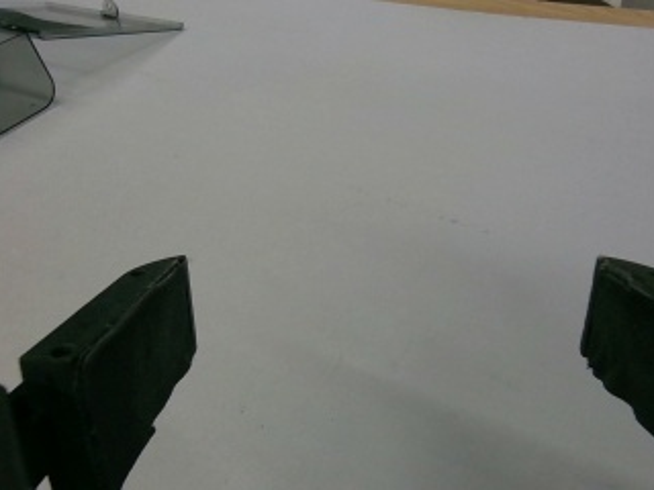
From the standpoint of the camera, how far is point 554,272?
0.541 feet

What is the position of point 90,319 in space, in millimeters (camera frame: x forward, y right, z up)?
(68, -36, -11)

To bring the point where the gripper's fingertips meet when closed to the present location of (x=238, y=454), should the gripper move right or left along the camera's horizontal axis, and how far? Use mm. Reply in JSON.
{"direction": "left", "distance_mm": 40}

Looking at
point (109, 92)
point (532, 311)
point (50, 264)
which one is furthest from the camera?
point (109, 92)

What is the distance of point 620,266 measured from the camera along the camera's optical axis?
3.14 inches

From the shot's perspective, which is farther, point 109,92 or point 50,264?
point 109,92

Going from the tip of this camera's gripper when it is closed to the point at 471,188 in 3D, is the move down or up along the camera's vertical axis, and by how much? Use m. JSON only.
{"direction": "up", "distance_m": 0.032}

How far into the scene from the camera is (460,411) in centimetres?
13.5

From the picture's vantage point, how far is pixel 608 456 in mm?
121

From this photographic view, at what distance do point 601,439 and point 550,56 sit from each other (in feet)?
0.813

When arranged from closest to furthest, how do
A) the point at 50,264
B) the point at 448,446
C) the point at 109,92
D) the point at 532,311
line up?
the point at 448,446
the point at 532,311
the point at 50,264
the point at 109,92

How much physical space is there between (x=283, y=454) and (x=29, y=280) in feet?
0.448

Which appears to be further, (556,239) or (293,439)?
(556,239)

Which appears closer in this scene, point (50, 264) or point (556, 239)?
point (556, 239)

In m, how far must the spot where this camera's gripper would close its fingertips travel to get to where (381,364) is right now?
0.050

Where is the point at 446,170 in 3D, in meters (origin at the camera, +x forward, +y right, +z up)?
(0.213, 0.058, 0.036)

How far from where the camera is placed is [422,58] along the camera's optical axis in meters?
0.296

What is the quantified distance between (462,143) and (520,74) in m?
0.085

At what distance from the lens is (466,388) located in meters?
0.139

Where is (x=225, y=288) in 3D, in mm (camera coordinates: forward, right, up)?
(178, -40, -17)

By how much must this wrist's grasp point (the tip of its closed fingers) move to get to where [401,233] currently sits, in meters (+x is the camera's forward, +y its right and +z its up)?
(0.076, 0.018, 0.011)

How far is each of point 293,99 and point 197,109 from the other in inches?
2.37

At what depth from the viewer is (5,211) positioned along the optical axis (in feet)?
0.750

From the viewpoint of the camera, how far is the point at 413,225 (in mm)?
190

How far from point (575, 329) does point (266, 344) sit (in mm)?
107

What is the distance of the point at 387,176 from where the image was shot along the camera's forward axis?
21.4 cm

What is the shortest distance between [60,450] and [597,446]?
0.435 feet
